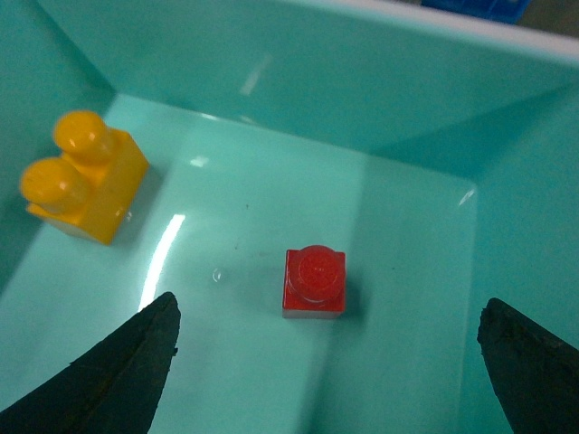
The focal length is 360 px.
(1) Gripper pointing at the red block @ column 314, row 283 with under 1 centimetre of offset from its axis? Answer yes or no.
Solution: no
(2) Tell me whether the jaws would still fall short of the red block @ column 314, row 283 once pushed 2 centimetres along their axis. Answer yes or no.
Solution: yes
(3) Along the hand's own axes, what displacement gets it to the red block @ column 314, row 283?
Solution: left: 0.1 centimetres, down: 3.1 centimetres and forward: 4.9 centimetres
